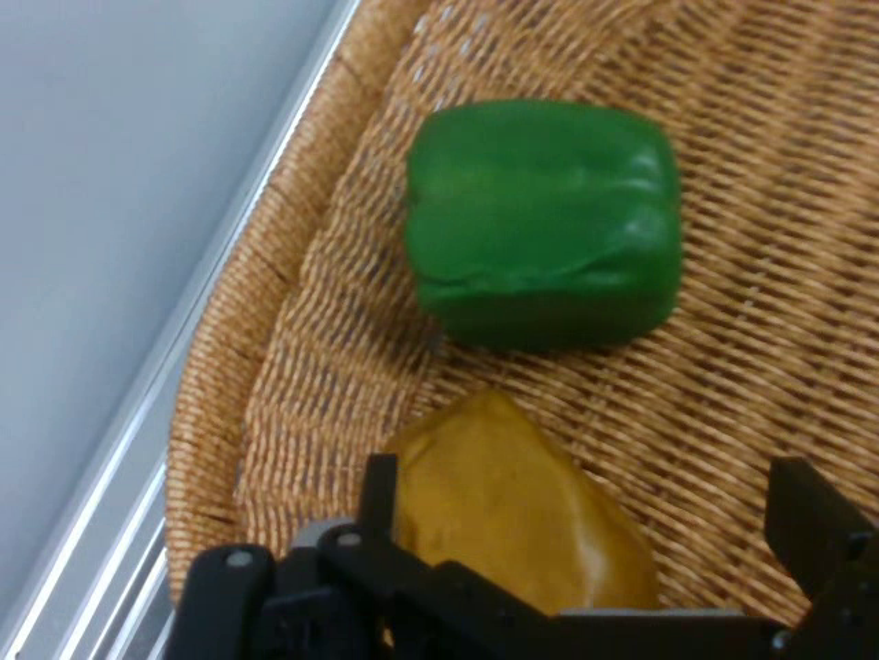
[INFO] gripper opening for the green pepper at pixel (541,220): 7.8 centimetres.
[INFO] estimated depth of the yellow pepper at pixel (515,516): 22.3 centimetres.
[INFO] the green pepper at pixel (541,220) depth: 22.9 centimetres.
